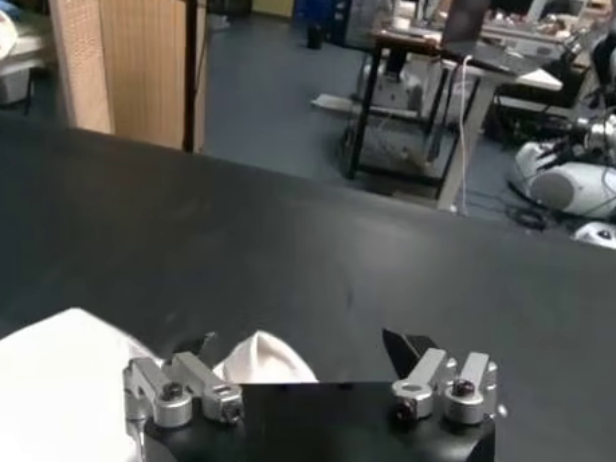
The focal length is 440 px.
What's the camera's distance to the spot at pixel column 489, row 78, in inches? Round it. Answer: 54 inches
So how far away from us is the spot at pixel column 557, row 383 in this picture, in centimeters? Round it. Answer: 33 centimeters
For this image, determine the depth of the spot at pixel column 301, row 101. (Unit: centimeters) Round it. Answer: 364 centimeters
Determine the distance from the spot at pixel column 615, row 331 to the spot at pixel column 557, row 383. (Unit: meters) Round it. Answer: 0.11 meters
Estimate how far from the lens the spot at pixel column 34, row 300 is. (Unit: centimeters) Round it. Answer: 32 centimeters
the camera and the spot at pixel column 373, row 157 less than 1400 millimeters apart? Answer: no
